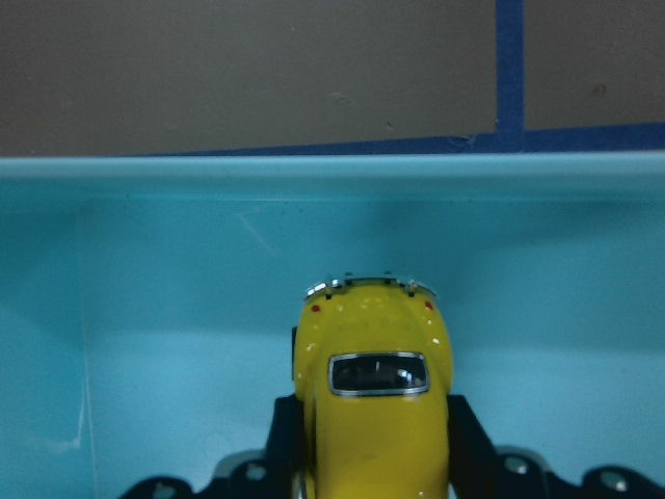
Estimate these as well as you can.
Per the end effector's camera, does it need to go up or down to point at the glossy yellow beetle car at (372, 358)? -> Up.
